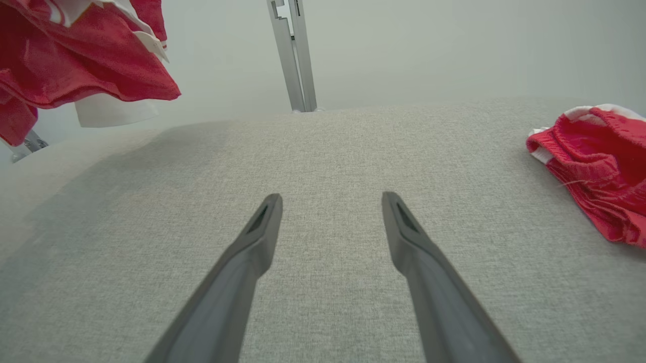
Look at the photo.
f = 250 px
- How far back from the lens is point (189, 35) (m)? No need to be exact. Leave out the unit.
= 0.61
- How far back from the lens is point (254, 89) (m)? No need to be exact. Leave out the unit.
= 0.69
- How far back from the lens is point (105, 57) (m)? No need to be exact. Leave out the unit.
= 0.26
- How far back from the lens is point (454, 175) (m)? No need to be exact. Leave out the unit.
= 0.24
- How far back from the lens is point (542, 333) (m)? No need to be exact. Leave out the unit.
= 0.14
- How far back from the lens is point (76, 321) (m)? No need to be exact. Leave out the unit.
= 0.18
